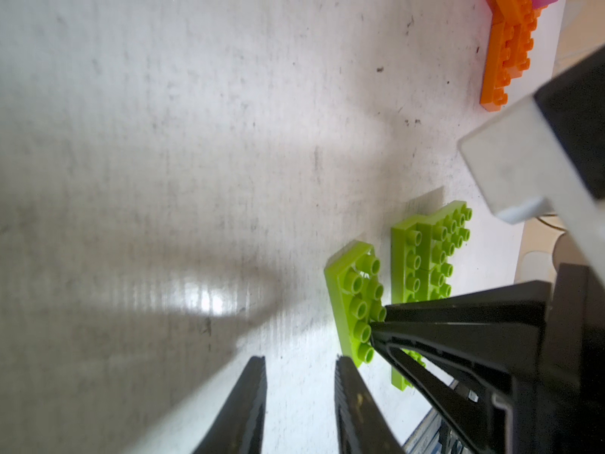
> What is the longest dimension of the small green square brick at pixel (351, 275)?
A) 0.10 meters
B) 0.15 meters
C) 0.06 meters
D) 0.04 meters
C
